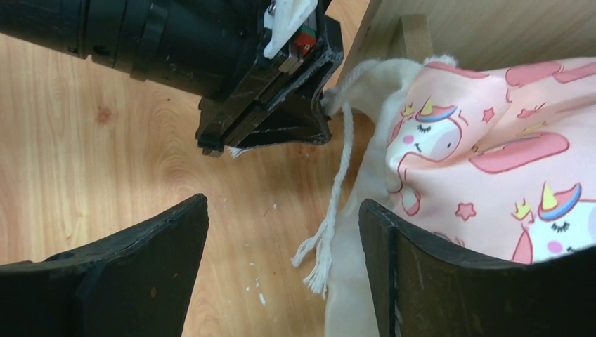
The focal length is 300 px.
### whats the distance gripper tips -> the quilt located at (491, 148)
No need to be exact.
93 millimeters

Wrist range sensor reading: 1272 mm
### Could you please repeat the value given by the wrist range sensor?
1272 mm

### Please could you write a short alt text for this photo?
Black robot gripper beside unicorn-print fabric on a wooden surface

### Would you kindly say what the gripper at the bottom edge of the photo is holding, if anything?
The gripper at the bottom edge does not appear to be holding anything between its open fingers.

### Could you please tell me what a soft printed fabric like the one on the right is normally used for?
Soft fabric like this is normally used for covering things or keeping someone warm.

